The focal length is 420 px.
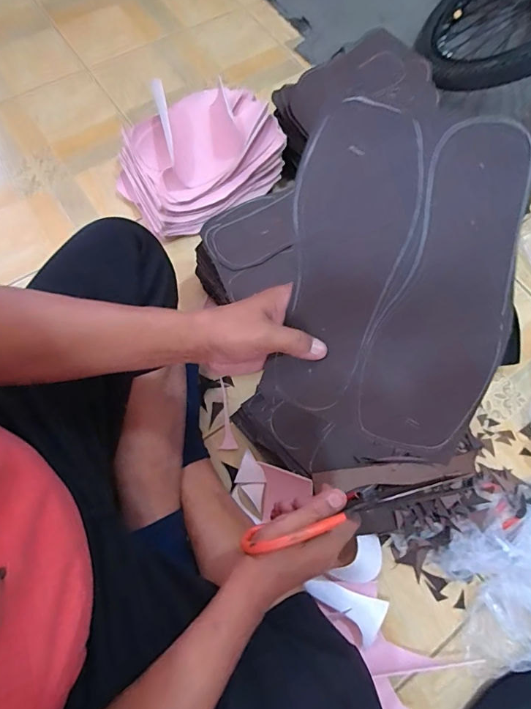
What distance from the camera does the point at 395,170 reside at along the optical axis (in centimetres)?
33.0

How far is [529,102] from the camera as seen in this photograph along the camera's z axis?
2.866 feet

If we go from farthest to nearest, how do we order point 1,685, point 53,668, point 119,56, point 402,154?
1. point 119,56
2. point 402,154
3. point 53,668
4. point 1,685

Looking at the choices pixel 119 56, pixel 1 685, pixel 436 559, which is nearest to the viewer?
pixel 1 685

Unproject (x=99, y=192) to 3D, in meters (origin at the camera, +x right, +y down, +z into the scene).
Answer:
(-0.302, -0.294, 0.755)

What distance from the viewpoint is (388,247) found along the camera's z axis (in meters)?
0.335

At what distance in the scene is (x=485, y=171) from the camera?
316 mm

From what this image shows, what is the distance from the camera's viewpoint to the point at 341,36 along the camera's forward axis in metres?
0.934

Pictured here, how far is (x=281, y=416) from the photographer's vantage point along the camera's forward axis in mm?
606

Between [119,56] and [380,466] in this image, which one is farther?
[119,56]

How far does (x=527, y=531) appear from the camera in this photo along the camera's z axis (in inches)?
21.06

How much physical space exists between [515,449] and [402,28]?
91.9cm

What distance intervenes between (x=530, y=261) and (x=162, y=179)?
2.183 ft

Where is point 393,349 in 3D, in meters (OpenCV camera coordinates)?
(0.111, -0.005, 0.357)

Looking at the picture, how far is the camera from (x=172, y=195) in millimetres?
701

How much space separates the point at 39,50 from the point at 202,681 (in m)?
1.171

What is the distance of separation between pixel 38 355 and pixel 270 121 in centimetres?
57.5

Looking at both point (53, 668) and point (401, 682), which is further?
point (401, 682)

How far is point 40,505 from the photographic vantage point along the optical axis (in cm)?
32.9

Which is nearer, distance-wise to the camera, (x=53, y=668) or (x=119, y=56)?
(x=53, y=668)

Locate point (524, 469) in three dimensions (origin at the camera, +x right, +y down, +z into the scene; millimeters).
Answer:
(388, 171, 621)

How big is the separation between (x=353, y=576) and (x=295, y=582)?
0.160 meters

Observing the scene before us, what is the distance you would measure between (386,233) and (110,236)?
0.327 m
